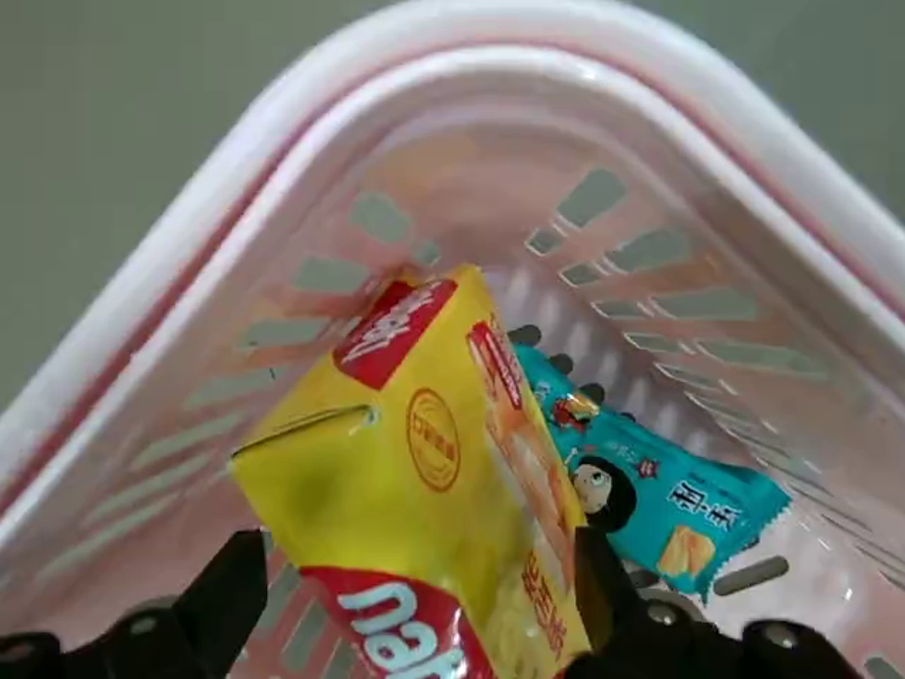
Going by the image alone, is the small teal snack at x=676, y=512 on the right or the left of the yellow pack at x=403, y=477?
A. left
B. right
B
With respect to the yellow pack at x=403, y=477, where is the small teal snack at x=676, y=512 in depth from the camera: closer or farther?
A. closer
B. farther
B
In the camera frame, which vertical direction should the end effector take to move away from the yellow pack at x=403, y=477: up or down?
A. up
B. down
B
